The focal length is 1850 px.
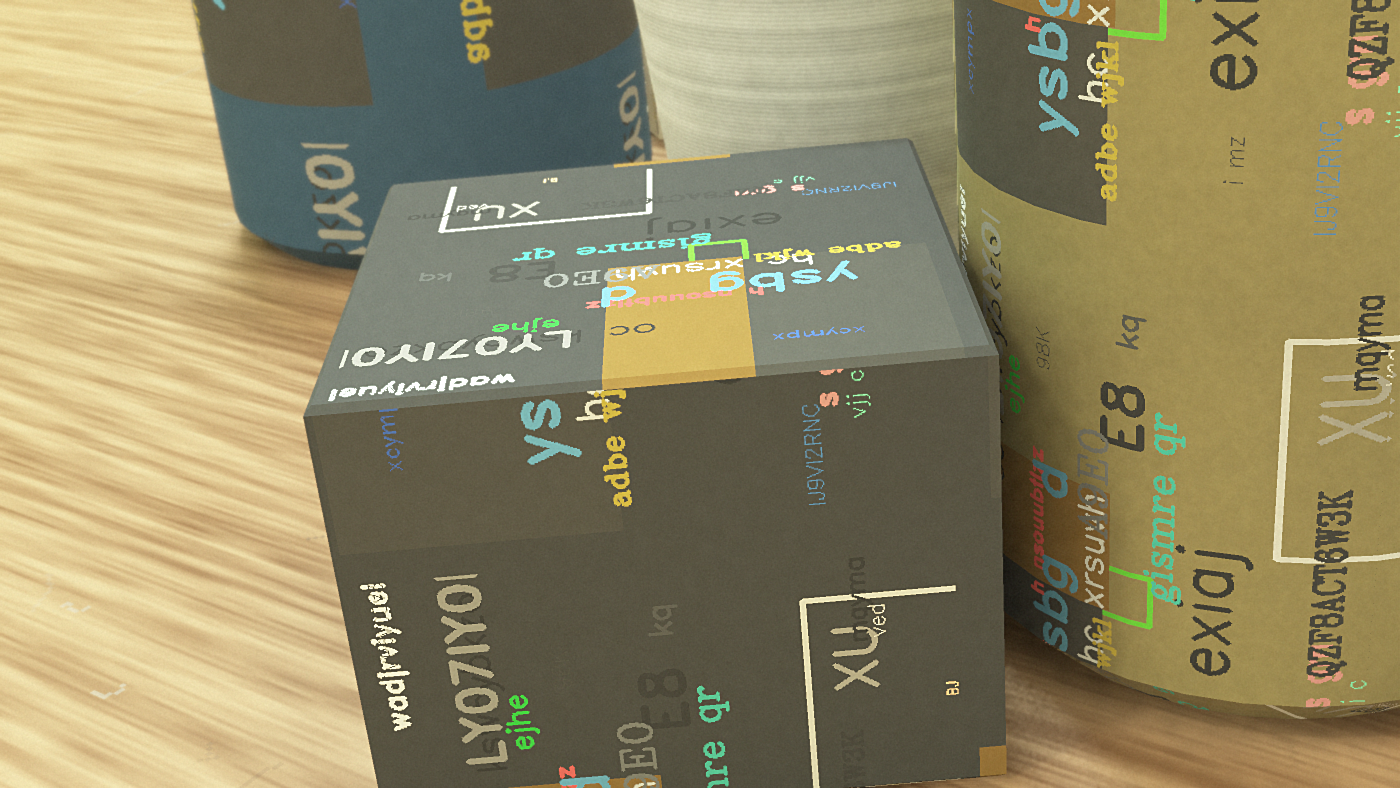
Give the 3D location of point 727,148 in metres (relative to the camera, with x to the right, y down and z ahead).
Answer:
(0.004, -0.035, 0.267)

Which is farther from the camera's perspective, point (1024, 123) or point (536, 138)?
point (536, 138)

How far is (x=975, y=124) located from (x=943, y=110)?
0.202ft

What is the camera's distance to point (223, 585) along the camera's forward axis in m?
0.255

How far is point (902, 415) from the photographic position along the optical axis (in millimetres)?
183

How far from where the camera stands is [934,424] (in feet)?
0.602

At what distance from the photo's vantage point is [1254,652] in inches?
7.81

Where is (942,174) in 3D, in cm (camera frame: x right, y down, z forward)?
(3.5, -3.2, 26.6)

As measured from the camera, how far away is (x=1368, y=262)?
0.582 ft

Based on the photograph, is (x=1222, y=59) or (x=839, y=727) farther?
(x=839, y=727)

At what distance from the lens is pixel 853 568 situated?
0.191 meters

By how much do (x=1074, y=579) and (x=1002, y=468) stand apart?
15 millimetres

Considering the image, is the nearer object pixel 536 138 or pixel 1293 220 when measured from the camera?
pixel 1293 220

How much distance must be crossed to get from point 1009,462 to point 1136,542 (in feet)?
0.061

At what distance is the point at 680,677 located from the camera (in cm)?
19.6

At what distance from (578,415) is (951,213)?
10.5 centimetres

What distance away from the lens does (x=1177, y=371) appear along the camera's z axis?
18.8 cm

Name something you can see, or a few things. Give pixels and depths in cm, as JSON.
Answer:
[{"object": "box", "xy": [669, 479], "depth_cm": 18.6}]
